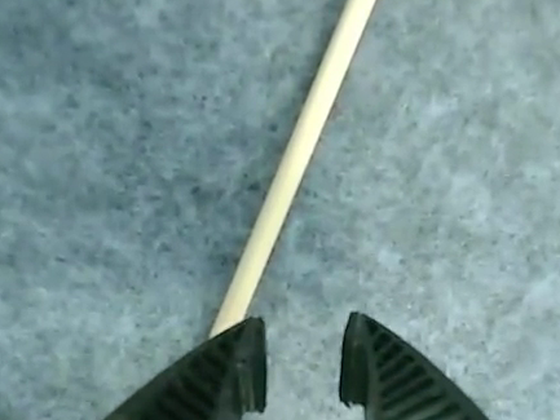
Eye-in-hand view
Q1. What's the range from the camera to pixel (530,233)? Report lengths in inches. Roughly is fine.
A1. Approximately 5 in.

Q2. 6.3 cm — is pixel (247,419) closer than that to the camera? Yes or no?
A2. no

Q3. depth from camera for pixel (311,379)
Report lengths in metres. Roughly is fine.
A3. Somewhere near 0.14 m.

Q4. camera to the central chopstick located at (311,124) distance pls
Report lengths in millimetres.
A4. About 129 mm.

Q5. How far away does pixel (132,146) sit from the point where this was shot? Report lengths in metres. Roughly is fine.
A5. I'd say 0.13 m.

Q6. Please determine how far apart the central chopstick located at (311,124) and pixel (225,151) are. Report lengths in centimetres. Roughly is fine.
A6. About 2 cm, straight-line.

